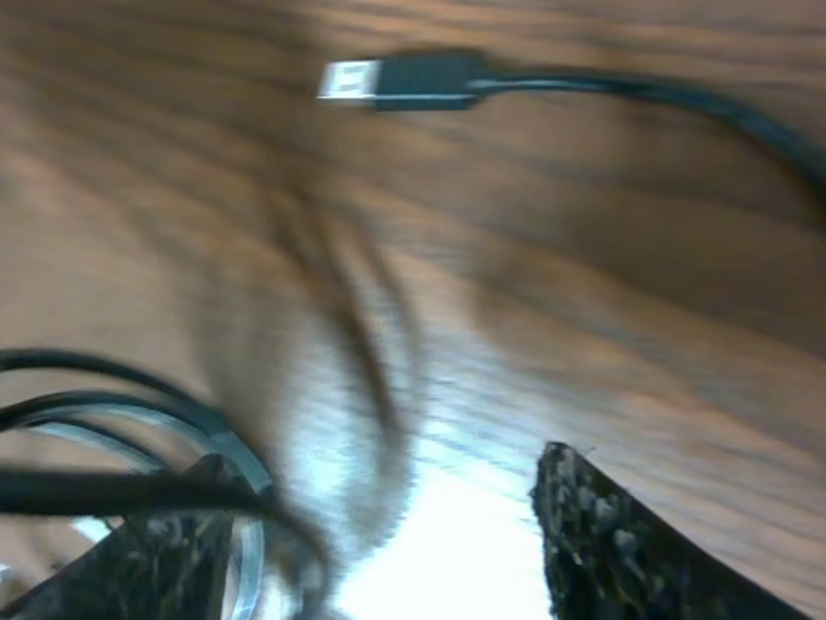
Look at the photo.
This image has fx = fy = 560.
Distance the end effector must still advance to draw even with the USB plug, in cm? 9.2
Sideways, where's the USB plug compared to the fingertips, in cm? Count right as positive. +1.2
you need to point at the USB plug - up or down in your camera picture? up
